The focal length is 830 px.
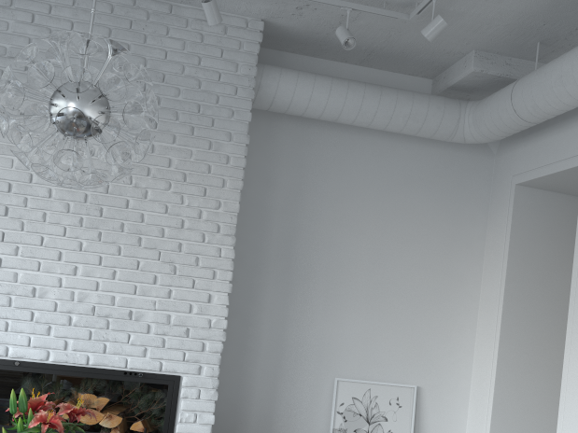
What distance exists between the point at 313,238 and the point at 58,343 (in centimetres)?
197

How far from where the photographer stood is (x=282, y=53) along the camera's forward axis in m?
6.20

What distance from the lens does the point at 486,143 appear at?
6431 millimetres

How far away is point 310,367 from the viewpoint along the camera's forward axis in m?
6.02

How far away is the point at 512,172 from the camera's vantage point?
6.08 metres

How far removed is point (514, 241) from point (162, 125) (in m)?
2.63

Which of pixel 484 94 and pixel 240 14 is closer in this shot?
pixel 240 14

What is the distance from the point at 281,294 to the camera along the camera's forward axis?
6028 millimetres

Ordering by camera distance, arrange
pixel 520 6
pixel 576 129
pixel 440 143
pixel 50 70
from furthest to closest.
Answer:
1. pixel 440 143
2. pixel 576 129
3. pixel 520 6
4. pixel 50 70

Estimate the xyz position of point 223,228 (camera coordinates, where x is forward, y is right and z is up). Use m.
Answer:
(5.40, -0.42, -0.08)

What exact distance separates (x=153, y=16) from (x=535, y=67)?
2464 millimetres

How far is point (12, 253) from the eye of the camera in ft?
16.9

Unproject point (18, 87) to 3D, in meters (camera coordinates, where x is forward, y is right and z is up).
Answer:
(2.83, -0.89, 0.42)

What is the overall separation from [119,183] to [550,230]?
3.10 meters

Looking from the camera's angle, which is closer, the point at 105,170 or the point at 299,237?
the point at 105,170

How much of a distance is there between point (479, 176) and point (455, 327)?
1.18 metres

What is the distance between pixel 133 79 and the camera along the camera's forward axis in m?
2.94

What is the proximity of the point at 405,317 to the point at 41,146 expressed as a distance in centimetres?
369

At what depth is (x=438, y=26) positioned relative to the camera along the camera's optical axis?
456 centimetres

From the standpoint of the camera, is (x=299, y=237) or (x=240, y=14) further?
(x=299, y=237)

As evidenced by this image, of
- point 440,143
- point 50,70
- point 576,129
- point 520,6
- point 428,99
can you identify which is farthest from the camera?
point 440,143

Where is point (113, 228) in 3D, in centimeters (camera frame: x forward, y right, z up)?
(527, -110, -8)

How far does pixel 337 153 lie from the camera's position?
6.21m
